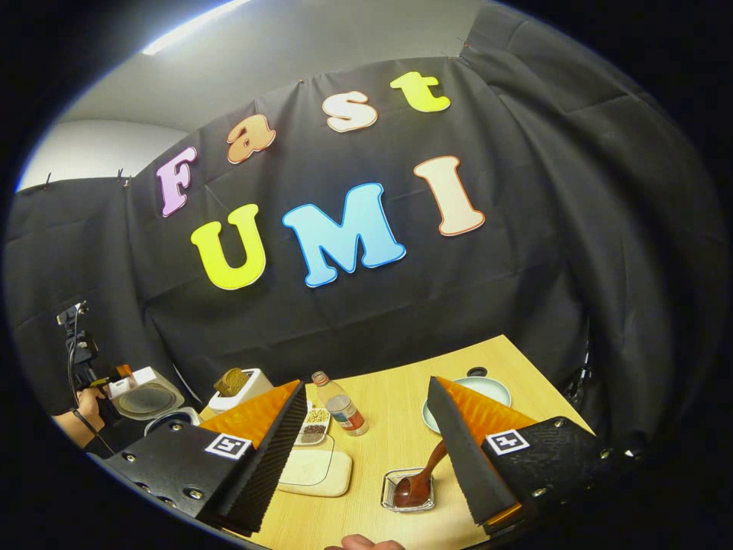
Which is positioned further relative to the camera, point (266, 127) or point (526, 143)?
point (266, 127)

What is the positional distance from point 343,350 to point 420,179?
720 millimetres

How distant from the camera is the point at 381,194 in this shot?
0.774 metres

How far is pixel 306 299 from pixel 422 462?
66.6 cm

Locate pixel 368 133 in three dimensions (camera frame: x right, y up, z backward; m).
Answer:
(0.007, 0.576, -0.750)

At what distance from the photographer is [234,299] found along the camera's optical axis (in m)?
0.827

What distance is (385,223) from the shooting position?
0.783 meters

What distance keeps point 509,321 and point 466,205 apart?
47.5 cm

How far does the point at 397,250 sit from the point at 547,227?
1.826 ft

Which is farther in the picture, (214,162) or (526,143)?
(214,162)

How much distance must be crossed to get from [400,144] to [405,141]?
2.3cm

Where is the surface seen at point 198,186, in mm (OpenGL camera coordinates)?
(-690, 416, -777)

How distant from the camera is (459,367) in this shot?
2.003ft

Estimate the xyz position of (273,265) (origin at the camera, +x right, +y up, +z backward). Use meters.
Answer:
(-0.324, 0.039, -0.819)

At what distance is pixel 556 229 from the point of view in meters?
0.673

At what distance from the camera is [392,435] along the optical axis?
1.427ft

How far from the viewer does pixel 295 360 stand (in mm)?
857

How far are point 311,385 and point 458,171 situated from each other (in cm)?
97.3

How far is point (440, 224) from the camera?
0.764 meters

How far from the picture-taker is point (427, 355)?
2.664 feet
